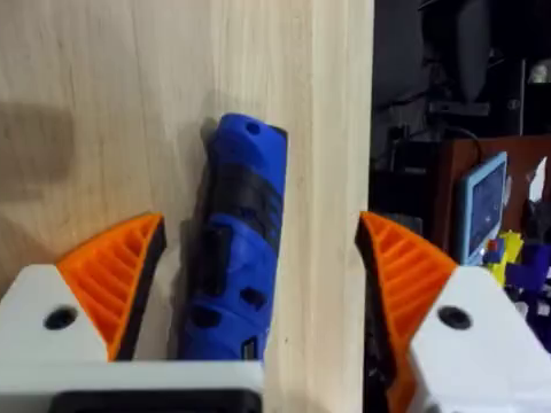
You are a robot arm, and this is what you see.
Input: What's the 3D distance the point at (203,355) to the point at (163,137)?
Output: I get 10.5 centimeters.
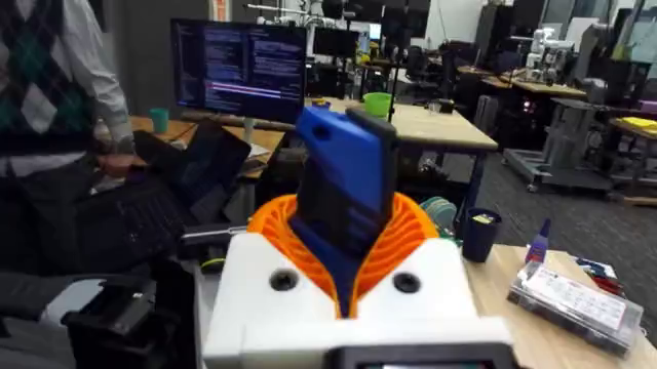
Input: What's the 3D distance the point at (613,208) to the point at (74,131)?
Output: I get 309.5 centimeters.
